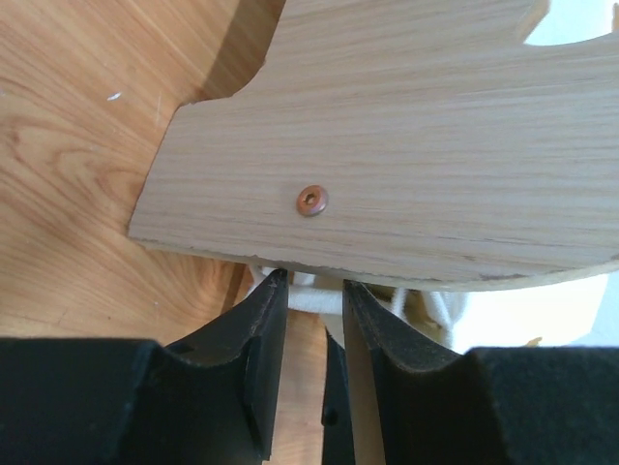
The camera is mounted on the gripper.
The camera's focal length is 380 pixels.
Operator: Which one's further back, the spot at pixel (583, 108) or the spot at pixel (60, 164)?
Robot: In terms of distance to the camera, between the spot at pixel (583, 108) and the spot at pixel (60, 164) the larger belongs to the spot at pixel (60, 164).
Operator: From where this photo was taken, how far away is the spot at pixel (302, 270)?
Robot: As far as I can tell, the spot at pixel (302, 270) is 0.13 m from the camera.
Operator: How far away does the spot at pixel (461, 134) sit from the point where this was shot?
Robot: The camera is separated from the spot at pixel (461, 134) by 0.12 m.
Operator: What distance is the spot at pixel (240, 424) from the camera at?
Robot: The distance between the lens and the spot at pixel (240, 424) is 0.07 m.
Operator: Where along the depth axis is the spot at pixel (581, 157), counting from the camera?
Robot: As far as I can tell, the spot at pixel (581, 157) is 0.10 m from the camera.
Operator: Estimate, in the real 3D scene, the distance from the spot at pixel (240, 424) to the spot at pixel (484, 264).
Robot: The segment joining the spot at pixel (240, 424) and the spot at pixel (484, 264) has a length of 0.07 m.
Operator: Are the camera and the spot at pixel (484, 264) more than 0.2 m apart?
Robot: No
